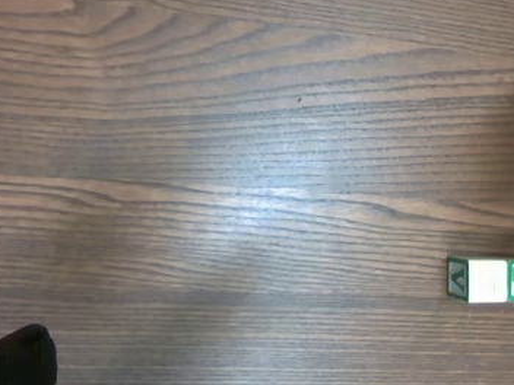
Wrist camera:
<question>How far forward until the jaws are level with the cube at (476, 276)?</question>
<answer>It's 0.199 m.</answer>
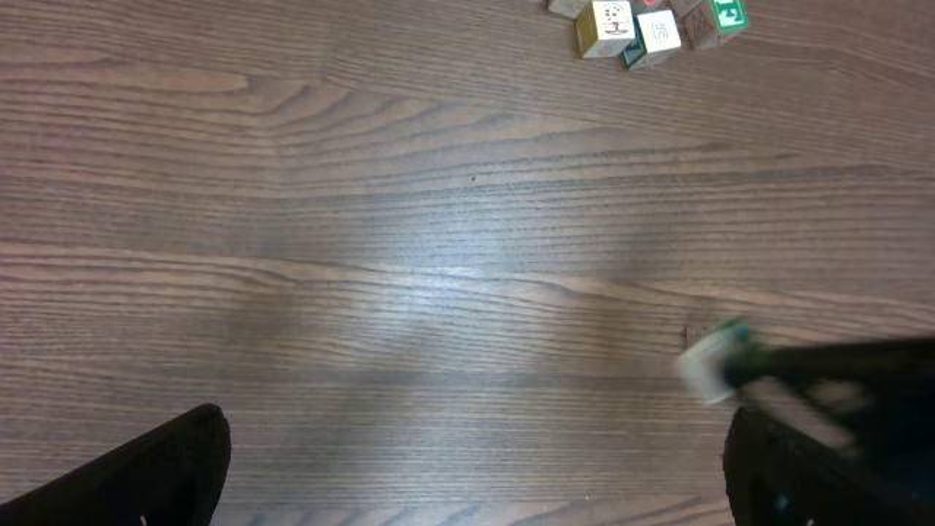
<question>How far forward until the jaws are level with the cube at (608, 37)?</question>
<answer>It's 0.310 m.</answer>
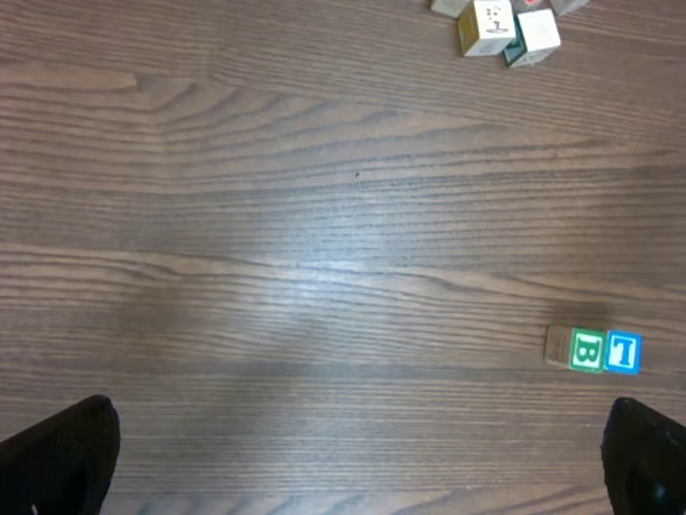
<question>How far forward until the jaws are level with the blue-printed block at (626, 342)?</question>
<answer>It's 0.212 m.</answer>
